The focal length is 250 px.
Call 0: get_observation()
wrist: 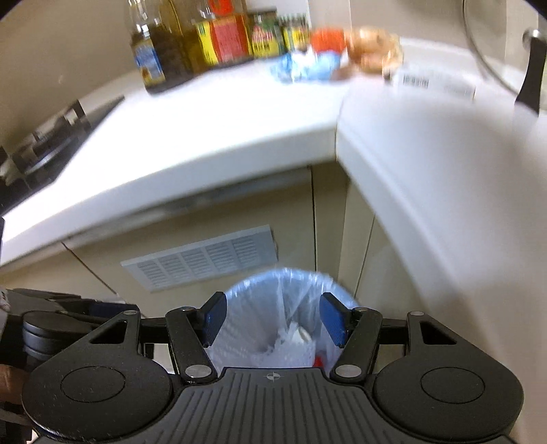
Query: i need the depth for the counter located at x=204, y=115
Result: 28.1 cm
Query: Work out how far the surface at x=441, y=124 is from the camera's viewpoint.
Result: 20.1 cm
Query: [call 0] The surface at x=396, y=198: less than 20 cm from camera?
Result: Yes
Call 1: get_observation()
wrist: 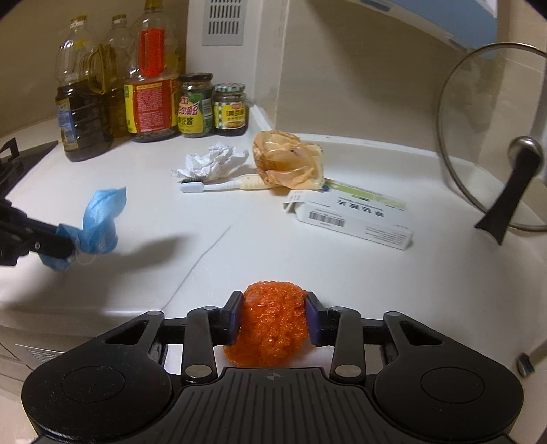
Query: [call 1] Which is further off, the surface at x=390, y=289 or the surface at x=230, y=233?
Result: The surface at x=230, y=233
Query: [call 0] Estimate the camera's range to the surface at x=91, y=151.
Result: 30.7 cm
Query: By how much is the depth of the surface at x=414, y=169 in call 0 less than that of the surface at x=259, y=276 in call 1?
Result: 5.2 cm
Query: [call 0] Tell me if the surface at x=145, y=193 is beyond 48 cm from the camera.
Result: No
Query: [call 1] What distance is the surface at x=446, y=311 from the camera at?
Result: 19.3 cm
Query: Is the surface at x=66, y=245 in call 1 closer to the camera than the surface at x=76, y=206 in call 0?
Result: Yes
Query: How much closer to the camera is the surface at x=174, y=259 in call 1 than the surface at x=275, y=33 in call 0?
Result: 20.0 cm
